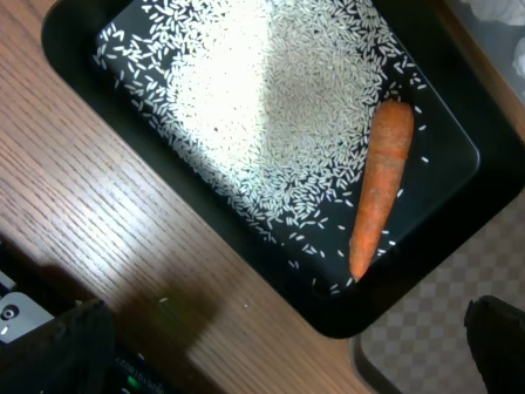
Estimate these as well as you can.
Operator: If this photo were printed as a transparency, would the black tray @ x=461, y=188 appear on the left or right when viewed face-up?
Robot: Right.
Operator: Would someone who claims the carrot lies right of the image centre be mistaken?
Robot: No.
Operator: If this photo were printed as a transparency, would the carrot appear on the right or left when viewed face-down?
Robot: Left.
